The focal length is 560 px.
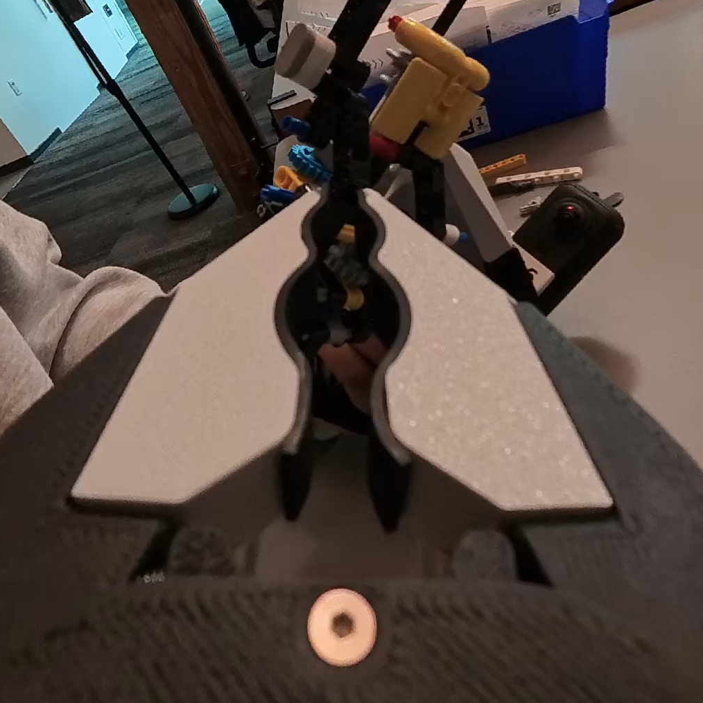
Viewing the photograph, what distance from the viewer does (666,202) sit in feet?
1.310

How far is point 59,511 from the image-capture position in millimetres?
67

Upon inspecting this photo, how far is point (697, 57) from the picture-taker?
511 millimetres

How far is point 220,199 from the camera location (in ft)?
7.599

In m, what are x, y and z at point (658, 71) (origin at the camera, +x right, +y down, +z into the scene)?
(0.308, -0.286, 0.519)

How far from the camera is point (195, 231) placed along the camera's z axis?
2.193m

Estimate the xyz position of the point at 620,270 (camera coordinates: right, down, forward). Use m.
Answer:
(0.180, -0.059, 0.373)

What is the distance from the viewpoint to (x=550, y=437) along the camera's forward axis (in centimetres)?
7.6

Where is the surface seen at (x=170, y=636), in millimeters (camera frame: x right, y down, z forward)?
(-16, 24, 55)

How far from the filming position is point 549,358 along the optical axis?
85 mm

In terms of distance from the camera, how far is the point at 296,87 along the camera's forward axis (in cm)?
77.2

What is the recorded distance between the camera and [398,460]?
2.93 inches
